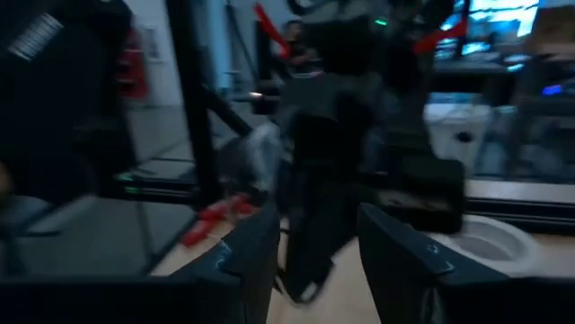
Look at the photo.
the white tape roll offset left or right of the gripper: Right 10 inches.
fingers to the white tape roll forward along the tool axis: 9 inches.
Image up/down needed from the tool axis for the white tape roll: Down.
